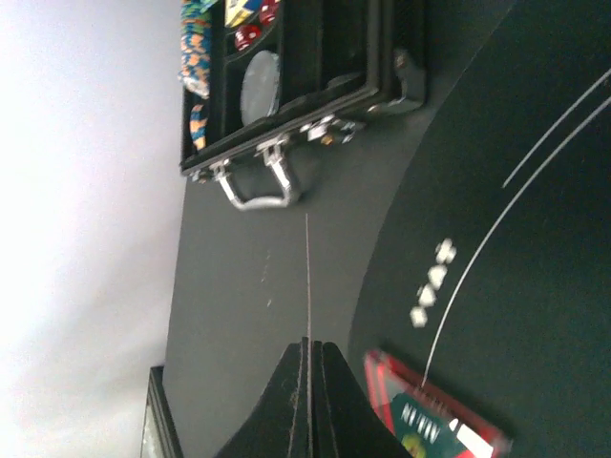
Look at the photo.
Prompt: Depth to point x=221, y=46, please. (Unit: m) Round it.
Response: Somewhere near 0.35 meters.

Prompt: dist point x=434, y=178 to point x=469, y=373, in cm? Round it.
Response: It comes to 8 centimeters.

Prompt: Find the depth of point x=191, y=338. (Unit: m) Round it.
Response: That's 0.47 meters.

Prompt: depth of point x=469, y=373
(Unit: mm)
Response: That's 147 millimeters.

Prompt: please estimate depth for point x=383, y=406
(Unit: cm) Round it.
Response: Close to 18 centimeters.

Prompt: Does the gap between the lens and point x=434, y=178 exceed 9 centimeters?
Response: Yep

